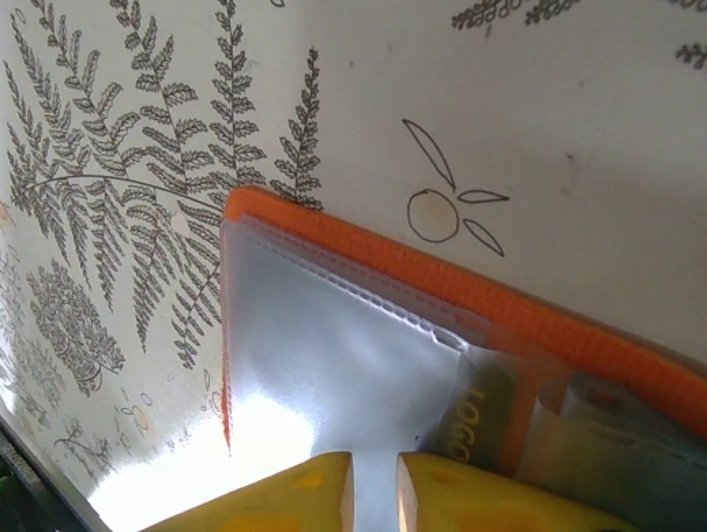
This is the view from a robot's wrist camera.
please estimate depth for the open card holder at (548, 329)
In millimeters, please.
about 67 millimeters
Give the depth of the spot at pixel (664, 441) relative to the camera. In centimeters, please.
about 5.9 centimeters
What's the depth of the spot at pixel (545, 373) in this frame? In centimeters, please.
about 6.8 centimeters
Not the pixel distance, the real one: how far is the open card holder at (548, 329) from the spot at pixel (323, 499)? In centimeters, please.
about 3.8 centimeters
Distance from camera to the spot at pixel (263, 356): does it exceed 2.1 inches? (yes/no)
yes
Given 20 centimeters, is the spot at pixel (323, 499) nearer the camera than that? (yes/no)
yes
